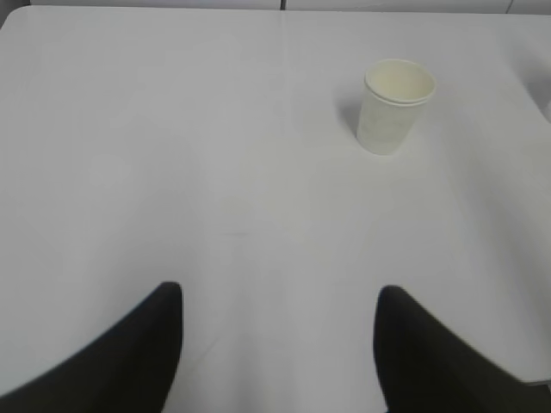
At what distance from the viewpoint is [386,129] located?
45.5 cm

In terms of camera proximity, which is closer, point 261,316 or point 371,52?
point 261,316

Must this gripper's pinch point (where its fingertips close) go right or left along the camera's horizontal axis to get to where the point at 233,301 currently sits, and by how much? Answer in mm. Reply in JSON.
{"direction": "left", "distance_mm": 38}

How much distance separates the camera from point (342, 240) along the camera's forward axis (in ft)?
1.357

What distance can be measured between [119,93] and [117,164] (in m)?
0.122

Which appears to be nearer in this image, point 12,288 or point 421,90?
point 12,288

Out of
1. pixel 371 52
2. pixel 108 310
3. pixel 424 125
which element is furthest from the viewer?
pixel 371 52

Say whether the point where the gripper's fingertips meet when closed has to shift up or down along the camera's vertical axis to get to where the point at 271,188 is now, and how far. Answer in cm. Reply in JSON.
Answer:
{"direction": "up", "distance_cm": 3.7}

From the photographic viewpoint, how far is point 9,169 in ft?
1.448

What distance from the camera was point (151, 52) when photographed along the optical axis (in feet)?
1.934

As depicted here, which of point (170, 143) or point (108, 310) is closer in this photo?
point (108, 310)

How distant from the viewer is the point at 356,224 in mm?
427

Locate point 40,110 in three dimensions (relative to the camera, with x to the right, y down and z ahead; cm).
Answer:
(-27.5, -9.6, 50.0)

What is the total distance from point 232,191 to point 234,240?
61 mm

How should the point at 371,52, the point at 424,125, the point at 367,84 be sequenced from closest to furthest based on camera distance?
the point at 367,84
the point at 424,125
the point at 371,52

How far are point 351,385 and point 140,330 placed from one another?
0.928 ft

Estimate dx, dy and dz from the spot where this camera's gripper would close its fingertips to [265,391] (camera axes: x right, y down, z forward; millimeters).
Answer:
(-10, 119, 203)

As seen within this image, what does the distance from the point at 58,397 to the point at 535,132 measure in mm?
599

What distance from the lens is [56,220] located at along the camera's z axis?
40.7cm

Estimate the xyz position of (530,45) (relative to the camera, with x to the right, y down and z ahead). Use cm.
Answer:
(39.8, -23.0, 66.7)

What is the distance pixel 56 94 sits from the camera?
0.521 m

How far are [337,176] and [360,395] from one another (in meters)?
0.222

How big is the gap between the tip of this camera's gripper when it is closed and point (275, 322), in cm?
24.9

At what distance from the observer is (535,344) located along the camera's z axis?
1.180ft

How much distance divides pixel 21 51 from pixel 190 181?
32.9cm

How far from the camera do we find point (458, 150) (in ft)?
1.659

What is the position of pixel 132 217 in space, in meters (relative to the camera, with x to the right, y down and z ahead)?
(-0.140, 0.024, 0.415)
